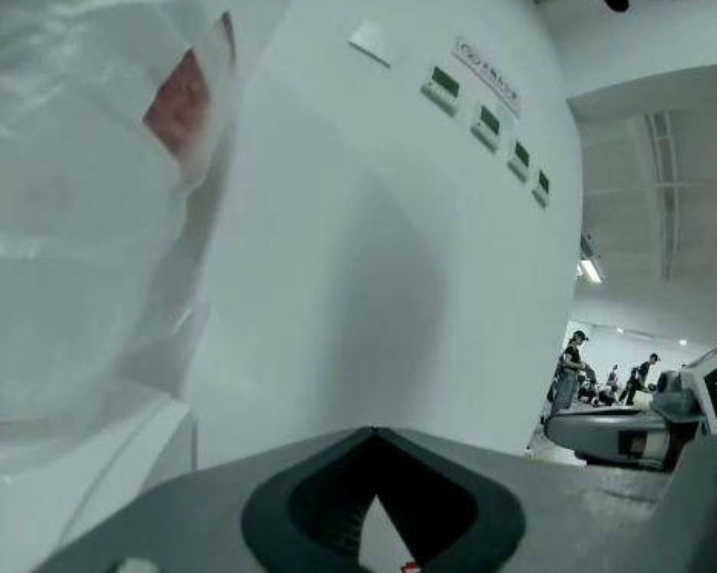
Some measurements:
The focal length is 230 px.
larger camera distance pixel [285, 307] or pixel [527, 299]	pixel [527, 299]
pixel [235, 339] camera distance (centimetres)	25.5
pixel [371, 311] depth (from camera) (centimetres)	32.8
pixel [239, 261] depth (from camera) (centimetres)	25.6
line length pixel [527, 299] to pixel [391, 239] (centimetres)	40.7
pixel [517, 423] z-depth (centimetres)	50.8
